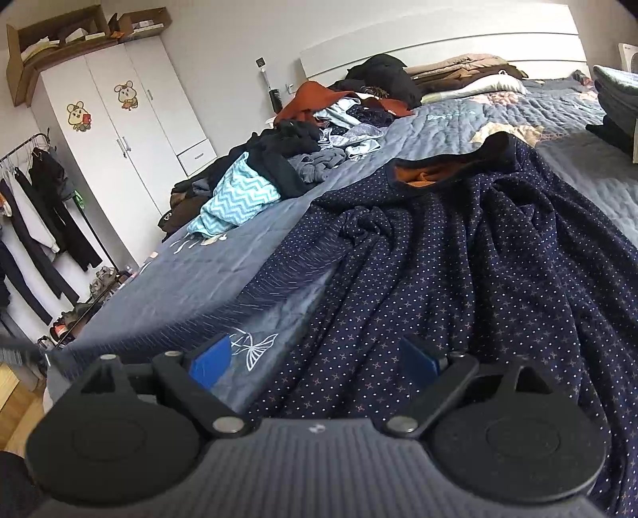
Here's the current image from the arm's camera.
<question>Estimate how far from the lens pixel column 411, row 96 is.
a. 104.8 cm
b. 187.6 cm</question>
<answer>a</answer>
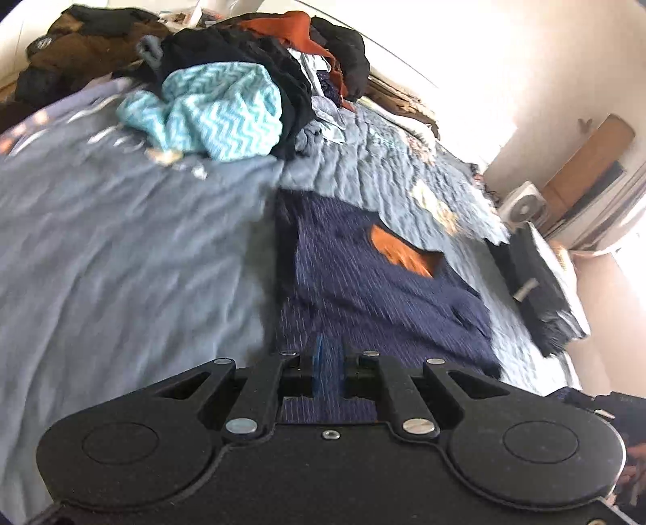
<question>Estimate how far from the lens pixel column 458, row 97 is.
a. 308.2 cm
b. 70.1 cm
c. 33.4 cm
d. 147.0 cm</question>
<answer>d</answer>
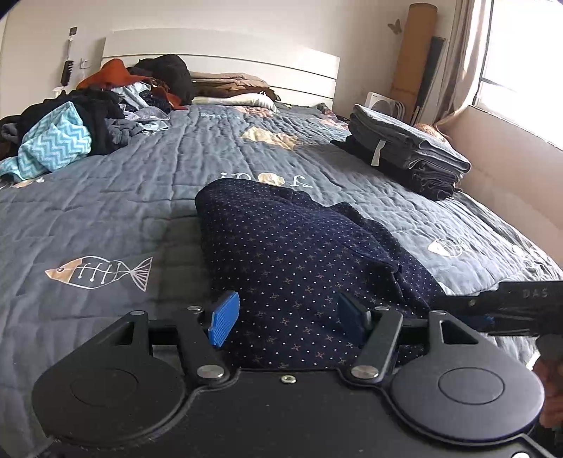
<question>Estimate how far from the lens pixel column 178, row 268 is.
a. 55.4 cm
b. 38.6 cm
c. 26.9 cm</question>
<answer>c</answer>
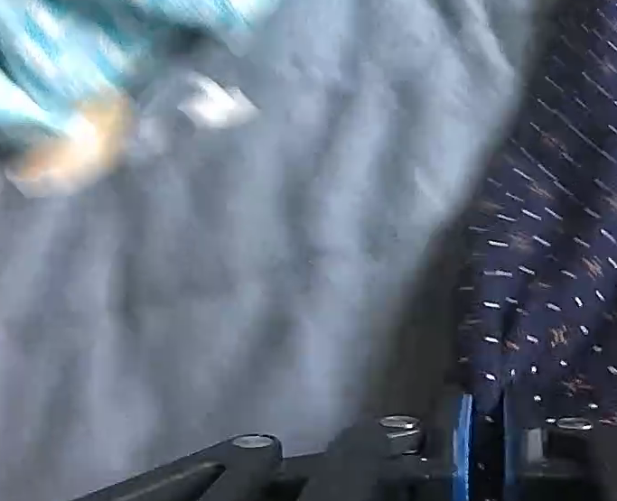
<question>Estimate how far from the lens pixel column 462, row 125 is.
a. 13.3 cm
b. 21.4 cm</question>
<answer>b</answer>
